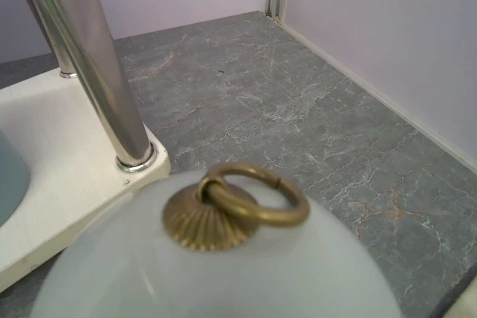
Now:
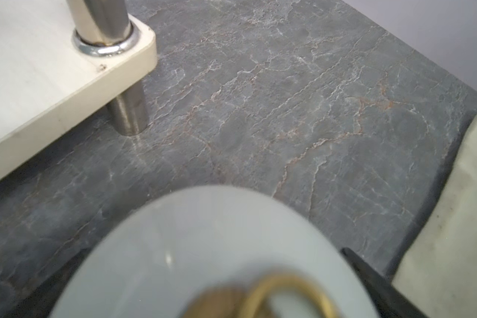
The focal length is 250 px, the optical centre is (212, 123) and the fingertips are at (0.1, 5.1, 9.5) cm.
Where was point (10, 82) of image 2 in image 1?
[75, 189]
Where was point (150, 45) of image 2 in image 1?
[162, 164]
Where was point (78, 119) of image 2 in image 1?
[110, 214]
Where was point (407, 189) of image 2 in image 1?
[398, 314]
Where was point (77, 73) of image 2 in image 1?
[111, 185]
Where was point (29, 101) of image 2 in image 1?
[82, 204]
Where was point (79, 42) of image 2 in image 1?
[117, 161]
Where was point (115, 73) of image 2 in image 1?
[135, 185]
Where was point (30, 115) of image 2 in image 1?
[80, 214]
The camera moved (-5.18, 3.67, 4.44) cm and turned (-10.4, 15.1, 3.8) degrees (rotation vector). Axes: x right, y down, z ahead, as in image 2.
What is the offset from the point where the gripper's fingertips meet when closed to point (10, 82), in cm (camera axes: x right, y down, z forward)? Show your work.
Match in image 1: (75, 189)
Lens distortion: small, but non-square pixels can throw off triangulation
Estimated depth ≈ 10.2 cm
Right of the camera ≈ -8.3 cm
Down from the camera ≈ -1.5 cm
Offset = (right, down, depth) - fingertips = (-8.3, -1.5, 10.2) - (0.1, 5.1, 9.5) = (-8.4, -6.6, 0.7) cm
Would closing now pinch that exact spot? no
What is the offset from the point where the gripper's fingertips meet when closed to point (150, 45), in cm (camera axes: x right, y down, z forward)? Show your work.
Match in image 1: (162, 164)
Lens distortion: small, but non-square pixels can throw off triangulation
Estimated depth ≈ 12.5 cm
Right of the camera ≈ -3.1 cm
Down from the camera ≈ -3.6 cm
Offset = (right, down, depth) - fingertips = (-3.1, -3.6, 12.5) - (0.1, 5.1, 9.5) = (-3.2, -8.7, 3.0) cm
Would closing now pinch that exact spot? no
